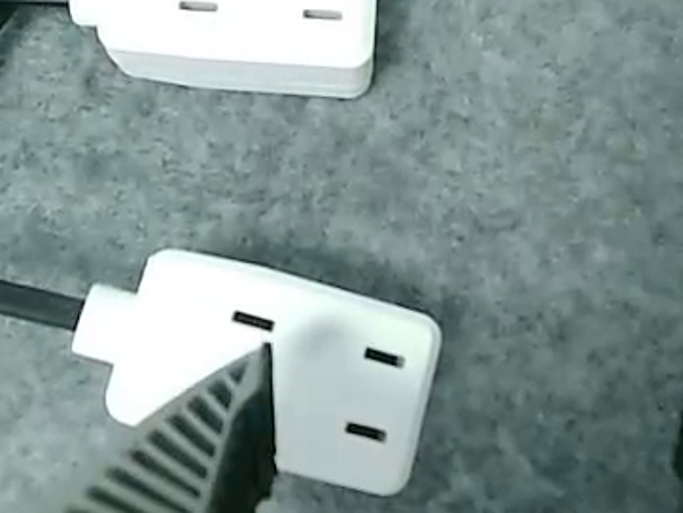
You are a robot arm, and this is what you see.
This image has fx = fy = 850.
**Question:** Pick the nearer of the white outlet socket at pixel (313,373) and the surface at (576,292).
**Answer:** The white outlet socket at pixel (313,373)

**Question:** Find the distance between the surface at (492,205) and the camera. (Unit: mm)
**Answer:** 161 millimeters

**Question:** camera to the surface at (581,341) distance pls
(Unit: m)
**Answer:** 0.157 meters

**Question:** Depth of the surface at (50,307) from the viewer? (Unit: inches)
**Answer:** 5.4 inches

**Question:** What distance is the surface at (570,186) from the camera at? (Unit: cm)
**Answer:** 16.1 centimeters

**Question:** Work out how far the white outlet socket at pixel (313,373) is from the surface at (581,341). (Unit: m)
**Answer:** 0.053 meters

